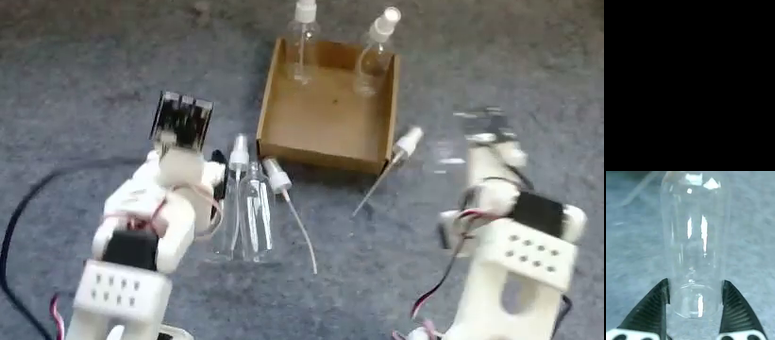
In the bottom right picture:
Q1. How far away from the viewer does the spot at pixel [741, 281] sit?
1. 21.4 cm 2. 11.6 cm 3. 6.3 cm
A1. 1. 21.4 cm

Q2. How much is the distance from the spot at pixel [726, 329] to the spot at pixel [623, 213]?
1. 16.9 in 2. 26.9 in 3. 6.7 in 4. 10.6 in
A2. 3. 6.7 in

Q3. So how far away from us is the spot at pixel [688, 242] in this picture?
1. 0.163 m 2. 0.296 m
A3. 1. 0.163 m

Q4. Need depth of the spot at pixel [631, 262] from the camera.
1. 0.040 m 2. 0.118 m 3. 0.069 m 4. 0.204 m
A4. 4. 0.204 m

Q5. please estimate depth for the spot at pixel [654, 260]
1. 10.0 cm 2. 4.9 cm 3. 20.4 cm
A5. 3. 20.4 cm

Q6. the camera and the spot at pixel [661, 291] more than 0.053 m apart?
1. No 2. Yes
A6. 2. Yes

